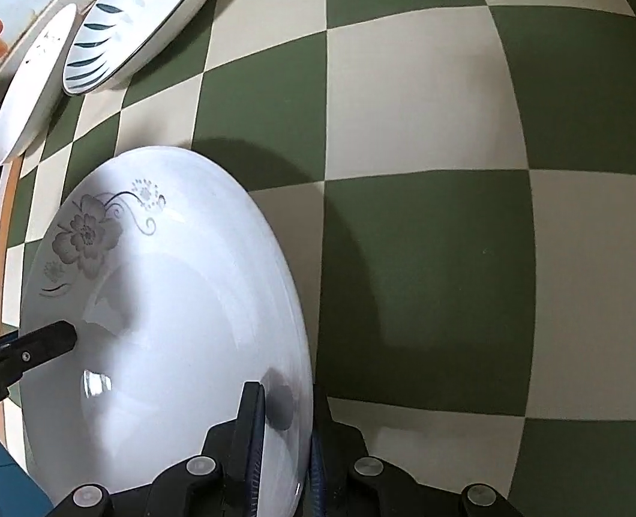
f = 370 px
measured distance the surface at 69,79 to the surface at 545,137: 31.1 cm
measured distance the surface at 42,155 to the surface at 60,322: 21.3 cm
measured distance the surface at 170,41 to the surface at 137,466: 24.4 cm
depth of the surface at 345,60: 14.6 cm
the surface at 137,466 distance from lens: 15.4 cm
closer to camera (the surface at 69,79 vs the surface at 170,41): the surface at 170,41
